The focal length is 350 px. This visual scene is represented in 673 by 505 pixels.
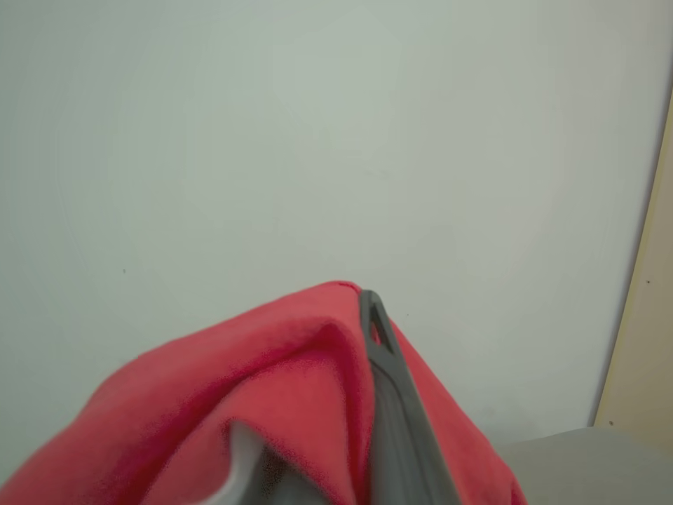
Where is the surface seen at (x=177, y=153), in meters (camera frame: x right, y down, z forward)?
(-0.253, -0.157, 0.573)

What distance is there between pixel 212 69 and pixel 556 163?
704 mm

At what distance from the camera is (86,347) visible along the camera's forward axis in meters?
0.555

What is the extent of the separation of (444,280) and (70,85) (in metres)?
0.704

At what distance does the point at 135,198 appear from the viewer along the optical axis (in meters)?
0.562

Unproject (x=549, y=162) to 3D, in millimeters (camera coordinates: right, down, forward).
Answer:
(465, -198, 722)

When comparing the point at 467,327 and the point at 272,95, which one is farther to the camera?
the point at 467,327

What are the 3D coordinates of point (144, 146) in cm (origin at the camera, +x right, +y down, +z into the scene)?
(-29.6, -16.4, 55.9)

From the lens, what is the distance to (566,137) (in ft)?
2.371

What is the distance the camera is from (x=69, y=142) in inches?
20.85

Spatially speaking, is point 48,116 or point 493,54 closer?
point 48,116

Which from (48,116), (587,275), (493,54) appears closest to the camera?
(48,116)

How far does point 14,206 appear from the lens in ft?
1.689

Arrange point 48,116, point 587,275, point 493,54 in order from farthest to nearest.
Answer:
point 587,275
point 493,54
point 48,116

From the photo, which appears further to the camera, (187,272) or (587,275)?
(587,275)

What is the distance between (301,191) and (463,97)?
365 mm

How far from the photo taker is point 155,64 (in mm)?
552

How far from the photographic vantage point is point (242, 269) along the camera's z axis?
61.9 cm

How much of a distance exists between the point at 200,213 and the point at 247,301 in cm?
16.9

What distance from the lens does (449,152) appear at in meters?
0.677

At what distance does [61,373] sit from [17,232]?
225mm

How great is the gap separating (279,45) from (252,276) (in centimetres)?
39.1

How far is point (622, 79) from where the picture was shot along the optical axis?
741mm
